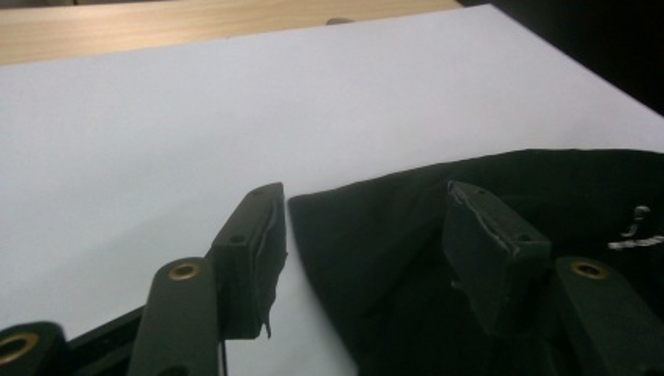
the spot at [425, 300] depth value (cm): 16
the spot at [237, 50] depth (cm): 26
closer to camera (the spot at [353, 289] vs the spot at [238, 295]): spot at [238, 295]
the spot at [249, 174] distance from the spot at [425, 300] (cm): 11
